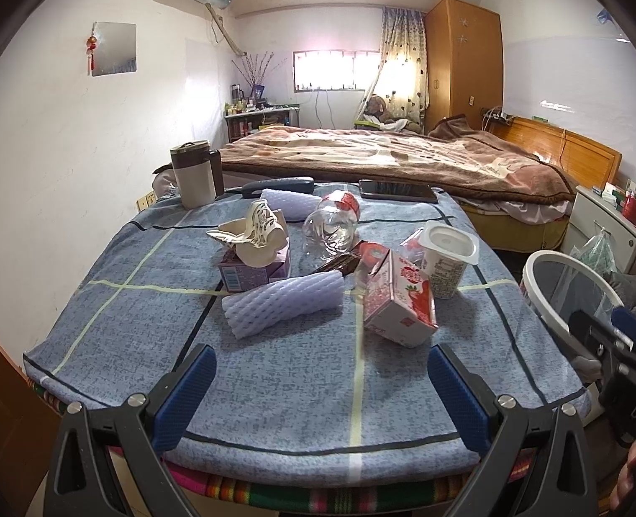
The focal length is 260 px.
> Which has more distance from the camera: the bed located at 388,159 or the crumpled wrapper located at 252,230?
The bed.
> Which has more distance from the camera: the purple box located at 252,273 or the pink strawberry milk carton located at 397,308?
The purple box.
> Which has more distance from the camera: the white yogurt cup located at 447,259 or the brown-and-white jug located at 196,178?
The brown-and-white jug.
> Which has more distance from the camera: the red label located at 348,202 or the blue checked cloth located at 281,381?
The red label.
